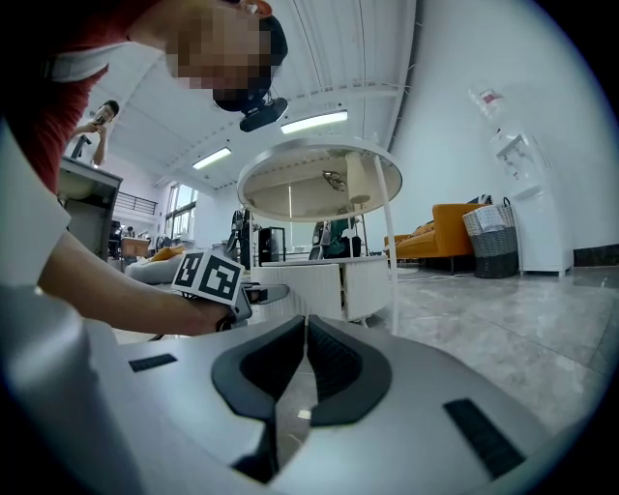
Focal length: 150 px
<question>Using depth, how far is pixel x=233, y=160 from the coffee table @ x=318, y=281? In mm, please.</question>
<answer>4287</answer>
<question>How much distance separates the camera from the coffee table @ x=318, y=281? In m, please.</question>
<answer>0.297</answer>
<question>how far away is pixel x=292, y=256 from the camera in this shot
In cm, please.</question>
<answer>388.7</answer>
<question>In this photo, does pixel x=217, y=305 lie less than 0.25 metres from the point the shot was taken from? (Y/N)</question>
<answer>Y</answer>
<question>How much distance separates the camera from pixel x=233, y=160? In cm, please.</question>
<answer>332.6</answer>
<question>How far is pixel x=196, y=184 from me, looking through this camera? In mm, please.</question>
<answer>3822</answer>
